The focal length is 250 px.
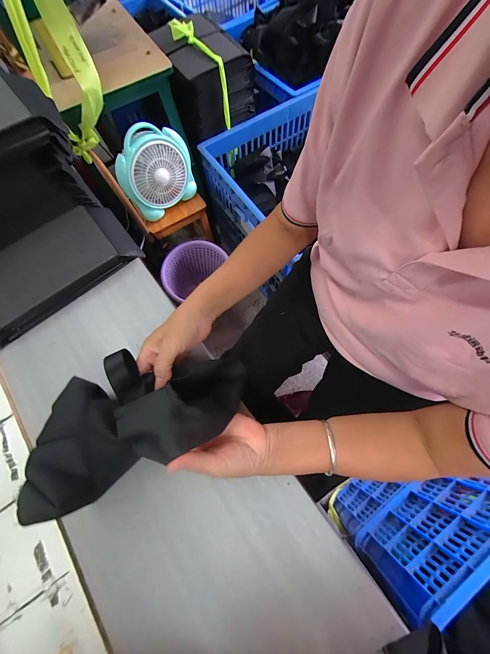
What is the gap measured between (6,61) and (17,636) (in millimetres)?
2888

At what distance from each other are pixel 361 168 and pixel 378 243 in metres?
0.068

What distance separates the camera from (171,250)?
3.175 ft

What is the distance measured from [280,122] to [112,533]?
4.298 ft

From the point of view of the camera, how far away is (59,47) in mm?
577

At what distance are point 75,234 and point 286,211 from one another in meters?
0.384

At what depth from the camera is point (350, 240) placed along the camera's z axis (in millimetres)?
273

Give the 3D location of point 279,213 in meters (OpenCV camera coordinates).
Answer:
(0.053, -0.179, 0.392)

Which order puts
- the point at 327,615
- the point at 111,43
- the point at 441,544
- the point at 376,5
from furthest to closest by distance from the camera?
the point at 111,43 → the point at 441,544 → the point at 327,615 → the point at 376,5

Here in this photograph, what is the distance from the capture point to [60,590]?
30.3 cm

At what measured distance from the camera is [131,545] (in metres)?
0.315

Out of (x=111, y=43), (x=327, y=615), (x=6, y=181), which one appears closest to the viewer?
(x=327, y=615)

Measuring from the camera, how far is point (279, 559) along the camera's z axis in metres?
0.311

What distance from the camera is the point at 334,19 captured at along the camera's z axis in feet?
3.174

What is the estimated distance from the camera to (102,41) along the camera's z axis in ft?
2.289

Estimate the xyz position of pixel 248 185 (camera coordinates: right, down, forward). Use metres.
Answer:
(0.010, -0.536, 0.940)

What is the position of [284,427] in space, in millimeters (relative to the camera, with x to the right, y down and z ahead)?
(51, 131, 330)

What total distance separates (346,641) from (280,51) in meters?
1.638

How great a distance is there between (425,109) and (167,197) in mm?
837

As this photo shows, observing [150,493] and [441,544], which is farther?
[441,544]

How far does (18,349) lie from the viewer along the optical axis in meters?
0.413

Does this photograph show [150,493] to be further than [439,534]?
No

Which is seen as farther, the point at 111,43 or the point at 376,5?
the point at 111,43
